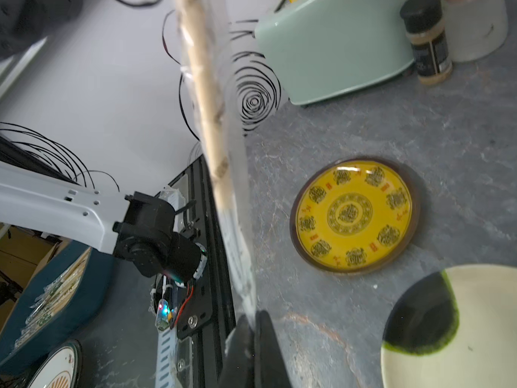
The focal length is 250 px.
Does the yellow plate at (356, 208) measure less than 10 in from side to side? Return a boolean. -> True
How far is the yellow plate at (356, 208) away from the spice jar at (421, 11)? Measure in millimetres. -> 220 mm.
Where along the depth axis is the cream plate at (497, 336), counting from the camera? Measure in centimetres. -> 18 cm.
